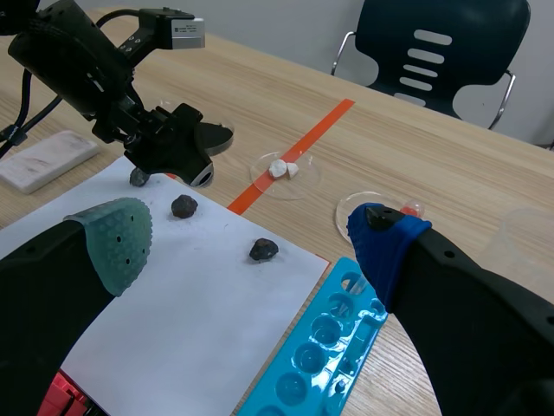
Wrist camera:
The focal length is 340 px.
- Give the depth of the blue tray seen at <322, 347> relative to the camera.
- 10.8 in
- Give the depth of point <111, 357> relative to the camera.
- 10.8 in
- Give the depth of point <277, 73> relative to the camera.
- 25.1 in
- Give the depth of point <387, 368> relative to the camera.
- 11.2 in
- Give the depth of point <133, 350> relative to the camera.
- 11.0 in
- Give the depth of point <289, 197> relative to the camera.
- 16.4 in
